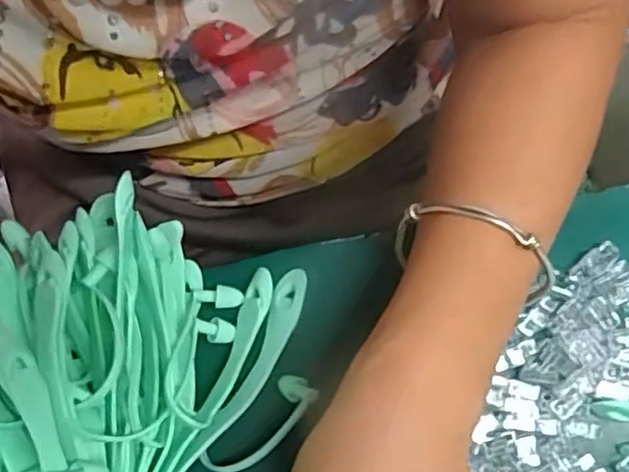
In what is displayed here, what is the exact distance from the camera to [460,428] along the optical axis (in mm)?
231

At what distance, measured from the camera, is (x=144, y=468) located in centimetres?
25.8

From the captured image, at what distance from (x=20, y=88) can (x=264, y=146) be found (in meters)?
0.16

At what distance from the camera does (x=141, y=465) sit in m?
0.26

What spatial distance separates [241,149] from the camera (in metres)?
0.41

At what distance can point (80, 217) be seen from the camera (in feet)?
0.94

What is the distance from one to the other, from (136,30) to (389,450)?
0.644 ft

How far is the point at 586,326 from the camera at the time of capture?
0.976ft

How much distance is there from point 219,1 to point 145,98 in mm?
70

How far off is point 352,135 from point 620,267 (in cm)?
19.1

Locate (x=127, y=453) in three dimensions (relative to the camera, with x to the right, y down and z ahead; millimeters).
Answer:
(-75, 89, 256)

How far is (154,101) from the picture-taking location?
32.8cm

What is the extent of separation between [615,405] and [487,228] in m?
0.11

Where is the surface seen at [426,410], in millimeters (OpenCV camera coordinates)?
(40, 63, 226)

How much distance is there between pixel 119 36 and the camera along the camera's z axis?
0.912ft

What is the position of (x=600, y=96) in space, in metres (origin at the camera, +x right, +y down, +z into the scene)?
(0.124, -0.058, 0.283)

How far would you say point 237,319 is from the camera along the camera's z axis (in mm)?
309
